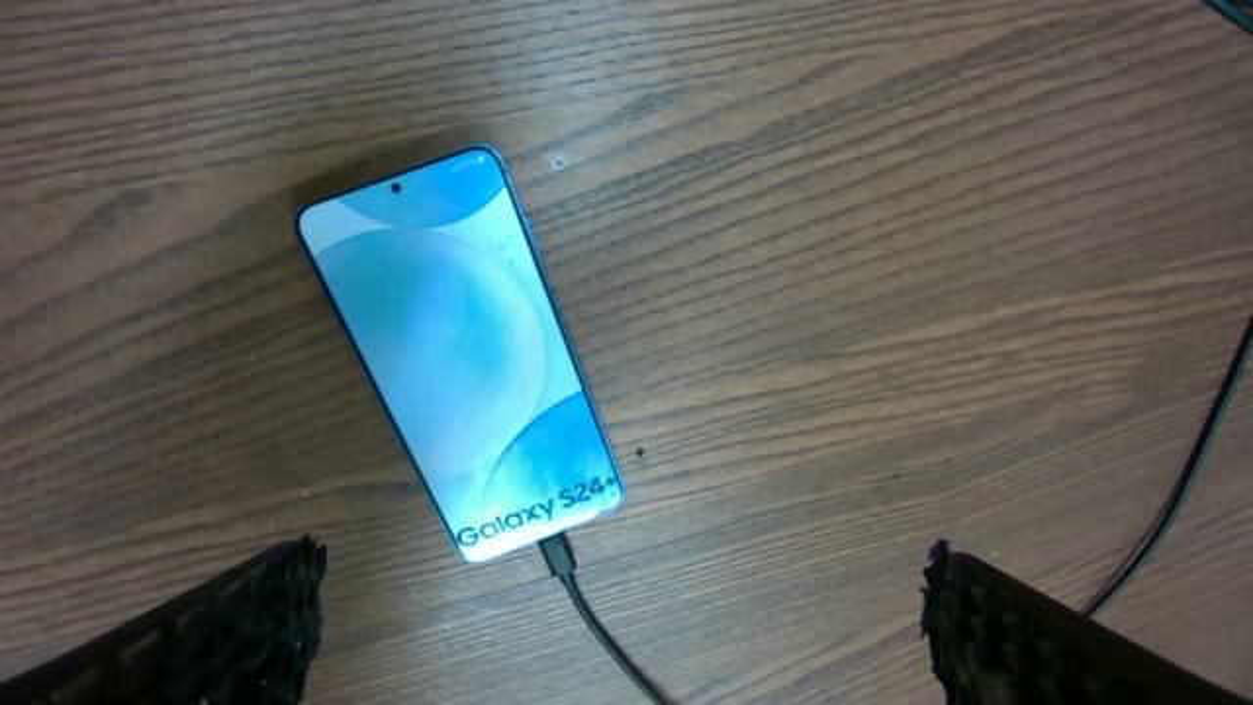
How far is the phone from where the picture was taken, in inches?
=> 8.9 inches
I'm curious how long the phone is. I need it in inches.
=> 6.1 inches
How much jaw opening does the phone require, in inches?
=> 2.9 inches
